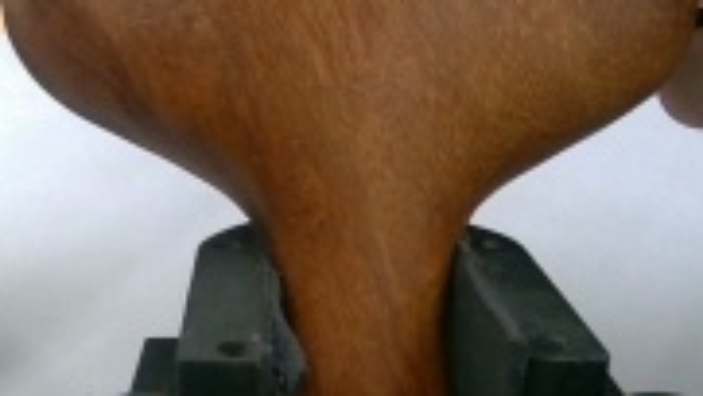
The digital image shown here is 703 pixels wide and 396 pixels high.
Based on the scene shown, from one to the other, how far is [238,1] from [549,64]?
0.04 m

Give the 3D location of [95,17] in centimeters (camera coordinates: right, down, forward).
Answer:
(-2.8, -1.9, 9.1)

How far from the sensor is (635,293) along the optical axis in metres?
0.28

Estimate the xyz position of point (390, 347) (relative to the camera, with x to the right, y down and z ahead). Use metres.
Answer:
(0.004, 0.016, 0.090)

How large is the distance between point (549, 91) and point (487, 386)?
35mm

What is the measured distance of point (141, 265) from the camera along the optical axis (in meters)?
0.29

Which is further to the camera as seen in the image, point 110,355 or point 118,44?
point 110,355

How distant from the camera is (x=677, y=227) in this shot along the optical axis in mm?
318

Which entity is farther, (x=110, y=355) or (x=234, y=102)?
(x=110, y=355)

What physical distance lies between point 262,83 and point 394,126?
0.049 ft

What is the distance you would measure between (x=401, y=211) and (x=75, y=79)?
0.130 feet

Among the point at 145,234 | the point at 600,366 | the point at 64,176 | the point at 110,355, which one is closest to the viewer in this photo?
the point at 600,366

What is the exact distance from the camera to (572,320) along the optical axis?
0.275 feet

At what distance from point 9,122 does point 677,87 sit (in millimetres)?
325

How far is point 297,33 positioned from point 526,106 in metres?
0.03

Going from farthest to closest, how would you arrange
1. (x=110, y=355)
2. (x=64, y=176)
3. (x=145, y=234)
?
1. (x=64, y=176)
2. (x=145, y=234)
3. (x=110, y=355)

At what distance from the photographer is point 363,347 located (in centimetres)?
9.0

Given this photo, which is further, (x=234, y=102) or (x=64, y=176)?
(x=64, y=176)

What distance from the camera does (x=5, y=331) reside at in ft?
0.85

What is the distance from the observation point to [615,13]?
10.0 centimetres

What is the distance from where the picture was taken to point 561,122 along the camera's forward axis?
100 millimetres

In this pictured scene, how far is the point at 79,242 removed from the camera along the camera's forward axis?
0.30 metres

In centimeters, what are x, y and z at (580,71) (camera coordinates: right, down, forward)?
(2.5, -1.4, 9.9)
